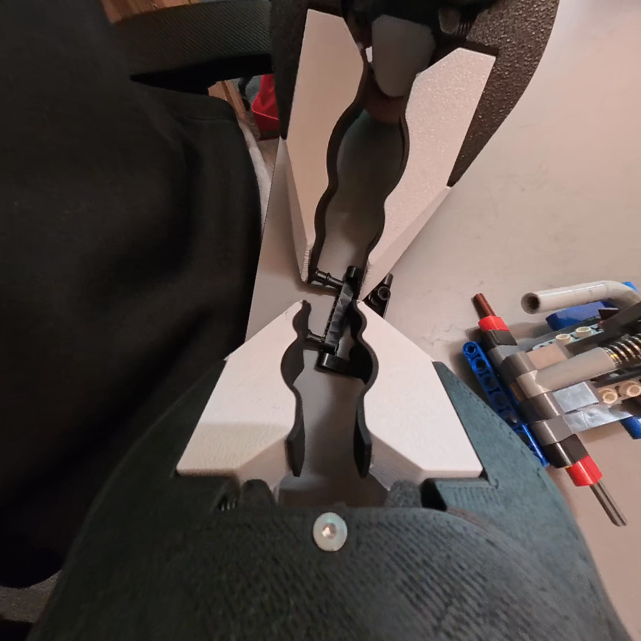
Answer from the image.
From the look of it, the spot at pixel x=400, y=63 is 13cm from the camera.
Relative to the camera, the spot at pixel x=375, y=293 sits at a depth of 15cm.
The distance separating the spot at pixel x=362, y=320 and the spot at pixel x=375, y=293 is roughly 4cm.
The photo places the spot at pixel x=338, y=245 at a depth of 17cm.
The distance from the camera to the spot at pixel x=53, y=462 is 13cm.
